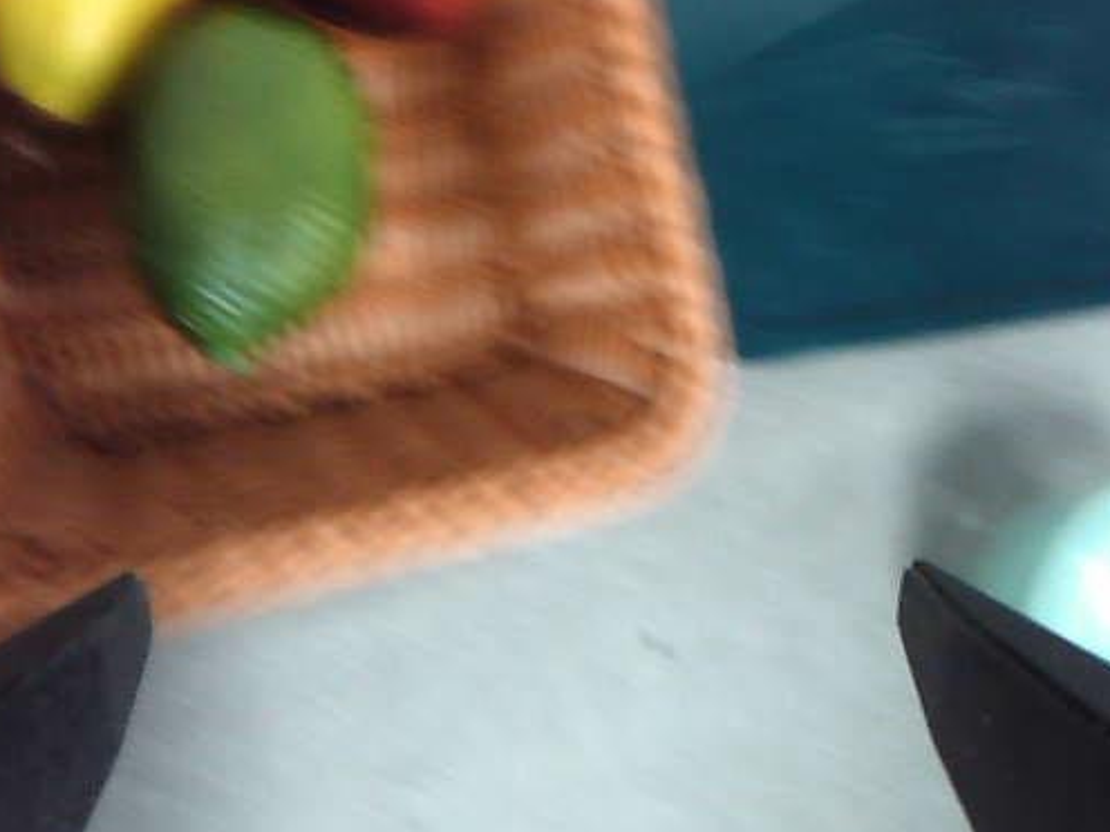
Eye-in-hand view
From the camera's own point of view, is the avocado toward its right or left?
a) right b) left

b

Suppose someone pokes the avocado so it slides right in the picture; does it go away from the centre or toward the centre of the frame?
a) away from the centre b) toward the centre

b

